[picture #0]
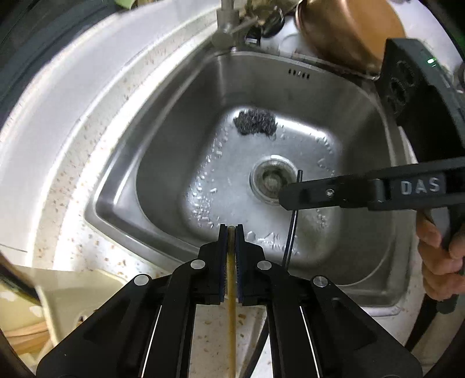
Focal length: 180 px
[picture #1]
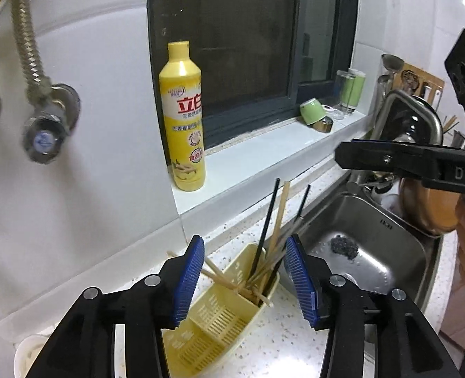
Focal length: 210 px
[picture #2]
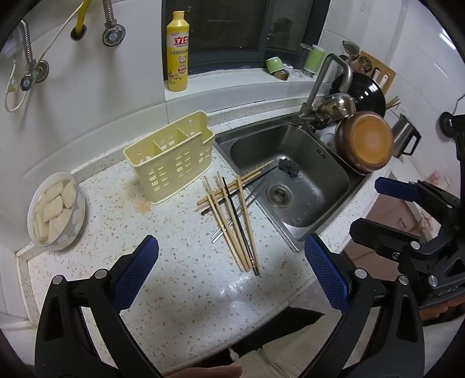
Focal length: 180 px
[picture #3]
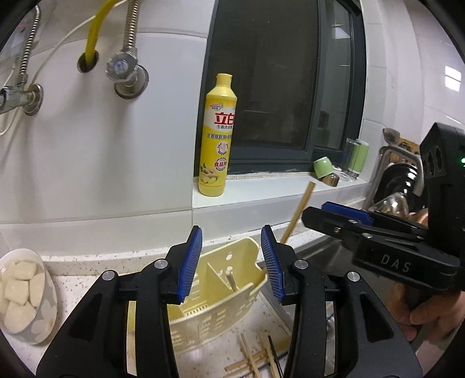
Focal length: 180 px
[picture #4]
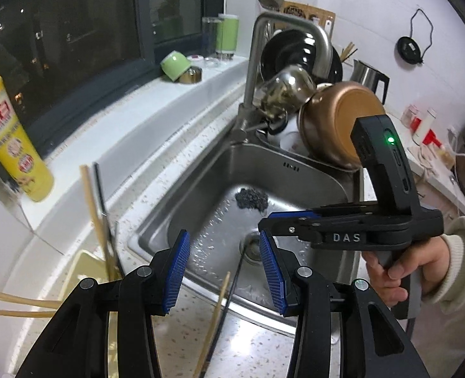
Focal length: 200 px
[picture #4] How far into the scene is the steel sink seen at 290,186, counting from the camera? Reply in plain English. Along the camera's viewing axis, the steel sink seen at 290,186 is 56.8 centimetres out.
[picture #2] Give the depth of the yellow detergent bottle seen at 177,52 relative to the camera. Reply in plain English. The depth of the yellow detergent bottle seen at 177,52 is 34.4 centimetres.
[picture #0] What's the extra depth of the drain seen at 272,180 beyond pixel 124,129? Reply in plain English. Subtracting the depth of pixel 124,129 from that of the drain seen at 272,180 gives 19.8 centimetres.
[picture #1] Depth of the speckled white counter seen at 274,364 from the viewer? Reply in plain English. The distance between the camera and the speckled white counter seen at 274,364 comes out to 26.1 centimetres.
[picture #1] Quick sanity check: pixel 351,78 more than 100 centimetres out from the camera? no
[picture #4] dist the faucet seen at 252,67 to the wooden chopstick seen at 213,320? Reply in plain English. In the real scene, the faucet seen at 252,67 and the wooden chopstick seen at 213,320 are separated by 49.4 centimetres, point to point.
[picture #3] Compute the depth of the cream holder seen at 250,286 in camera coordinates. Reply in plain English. The cream holder seen at 250,286 lies at roughly 17.4 centimetres from the camera.
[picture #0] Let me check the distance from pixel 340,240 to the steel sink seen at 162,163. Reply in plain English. Taking depth into account, pixel 340,240 and the steel sink seen at 162,163 are 36.1 centimetres apart.
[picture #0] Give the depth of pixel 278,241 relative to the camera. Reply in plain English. Looking through the camera, pixel 278,241 is about 33.4 centimetres away.
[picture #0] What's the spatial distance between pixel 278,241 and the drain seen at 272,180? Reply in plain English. Pixel 278,241 and the drain seen at 272,180 sit about 14.0 centimetres from each other.
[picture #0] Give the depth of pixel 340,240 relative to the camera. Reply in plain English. The camera is separated from pixel 340,240 by 30.4 centimetres.
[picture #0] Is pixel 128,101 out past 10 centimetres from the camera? yes
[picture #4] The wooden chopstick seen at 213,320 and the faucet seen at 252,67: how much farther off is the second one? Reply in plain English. Along the optical axis, the faucet seen at 252,67 lies beyond the wooden chopstick seen at 213,320 by 13.1 centimetres.
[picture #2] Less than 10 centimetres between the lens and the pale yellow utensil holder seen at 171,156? no
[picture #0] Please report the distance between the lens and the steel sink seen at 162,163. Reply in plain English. The image puts the steel sink seen at 162,163 at a depth of 25.8 centimetres.
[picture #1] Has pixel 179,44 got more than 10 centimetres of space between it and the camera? yes
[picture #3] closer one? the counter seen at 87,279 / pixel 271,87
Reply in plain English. The nearer to the camera, of the counter seen at 87,279 and pixel 271,87, is the counter seen at 87,279.
